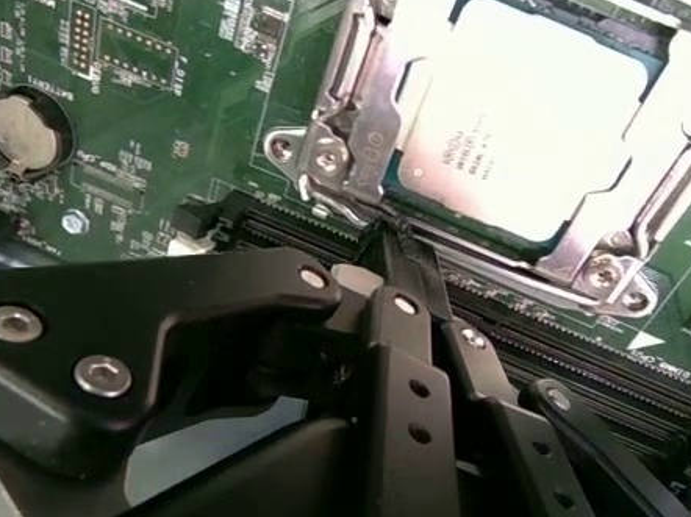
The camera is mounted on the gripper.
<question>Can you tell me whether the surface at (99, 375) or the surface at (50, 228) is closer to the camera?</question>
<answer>the surface at (99, 375)</answer>
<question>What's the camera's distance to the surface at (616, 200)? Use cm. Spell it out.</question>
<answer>thirteen centimetres</answer>
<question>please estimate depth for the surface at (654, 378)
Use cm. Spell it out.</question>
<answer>sixteen centimetres</answer>
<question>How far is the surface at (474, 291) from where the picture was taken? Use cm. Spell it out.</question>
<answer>sixteen centimetres</answer>
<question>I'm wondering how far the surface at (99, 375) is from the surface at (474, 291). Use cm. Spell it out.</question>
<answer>eleven centimetres</answer>
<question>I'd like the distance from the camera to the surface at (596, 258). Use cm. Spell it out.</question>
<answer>fourteen centimetres</answer>
